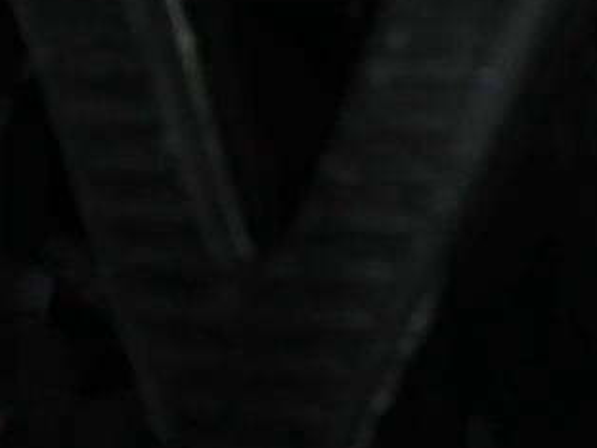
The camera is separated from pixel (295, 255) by 3 inches.
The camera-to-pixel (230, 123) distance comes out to 3 inches.
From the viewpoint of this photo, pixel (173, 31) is 3 inches away.
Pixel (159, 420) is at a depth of 3 inches.
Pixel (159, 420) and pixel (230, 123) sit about 1 inch from each other.
